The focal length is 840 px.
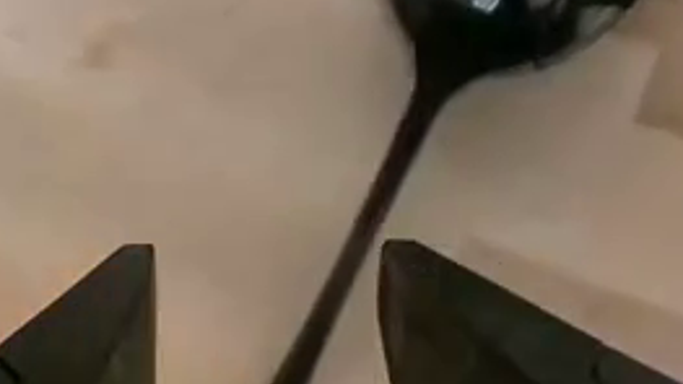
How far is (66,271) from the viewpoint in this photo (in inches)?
7.84

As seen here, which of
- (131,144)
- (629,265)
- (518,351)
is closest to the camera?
(518,351)

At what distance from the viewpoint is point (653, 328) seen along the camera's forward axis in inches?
6.61

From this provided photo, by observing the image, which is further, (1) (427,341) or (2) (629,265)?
(2) (629,265)

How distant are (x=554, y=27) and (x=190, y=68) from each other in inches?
2.99

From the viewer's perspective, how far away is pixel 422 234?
0.576 feet

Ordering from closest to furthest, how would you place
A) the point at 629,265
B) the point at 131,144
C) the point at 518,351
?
the point at 518,351, the point at 629,265, the point at 131,144

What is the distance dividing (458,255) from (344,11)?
0.176ft

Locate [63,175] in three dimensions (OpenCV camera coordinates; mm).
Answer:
(-66, -4, 195)

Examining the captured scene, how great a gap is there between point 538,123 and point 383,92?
0.030 meters

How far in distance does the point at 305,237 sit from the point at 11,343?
110mm

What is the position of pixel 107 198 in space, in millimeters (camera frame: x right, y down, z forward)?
(-55, 2, 193)

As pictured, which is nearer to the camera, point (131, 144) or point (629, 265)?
point (629, 265)

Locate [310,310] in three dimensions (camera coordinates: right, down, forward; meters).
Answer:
(-0.007, 0.025, 0.184)

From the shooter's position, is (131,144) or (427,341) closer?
(427,341)

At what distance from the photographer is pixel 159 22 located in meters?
0.182

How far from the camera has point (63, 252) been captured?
198mm

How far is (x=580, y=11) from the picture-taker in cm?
14.8

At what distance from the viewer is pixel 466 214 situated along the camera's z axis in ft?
0.566

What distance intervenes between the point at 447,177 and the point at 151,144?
0.065m

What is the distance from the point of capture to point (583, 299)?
0.170m

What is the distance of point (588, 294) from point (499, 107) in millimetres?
39

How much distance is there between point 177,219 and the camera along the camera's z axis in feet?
0.620
